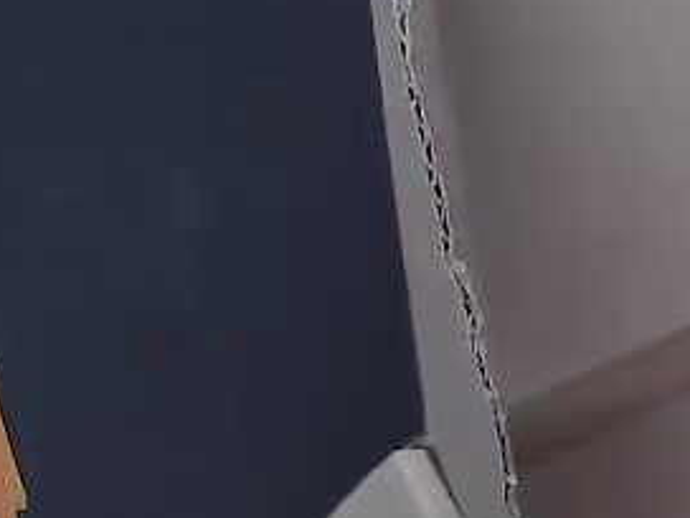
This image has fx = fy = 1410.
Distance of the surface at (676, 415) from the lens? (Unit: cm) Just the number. 36.2
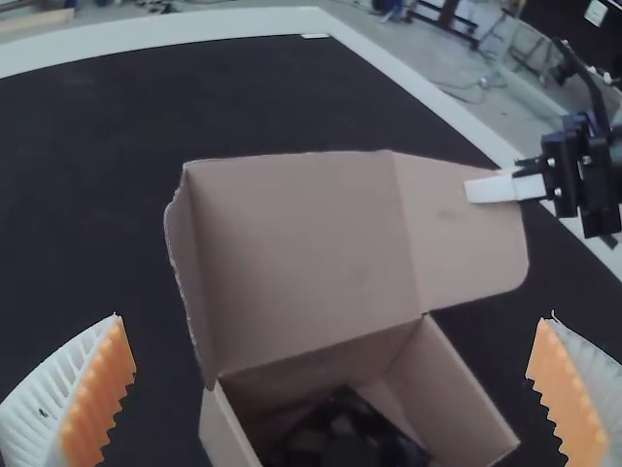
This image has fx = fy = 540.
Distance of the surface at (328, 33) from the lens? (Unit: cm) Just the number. 107.4
